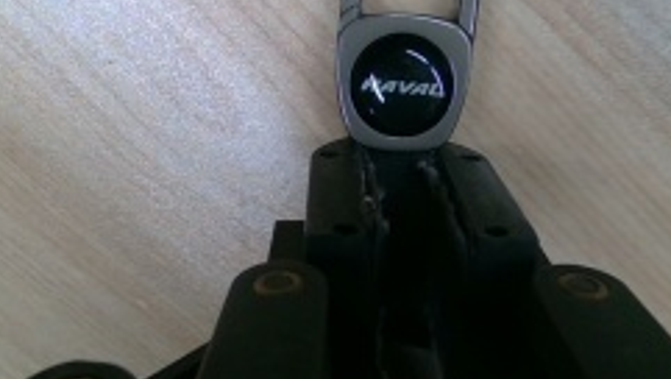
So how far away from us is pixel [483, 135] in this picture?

103 mm.

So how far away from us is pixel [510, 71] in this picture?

99 mm.

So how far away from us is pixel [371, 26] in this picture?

76 mm.

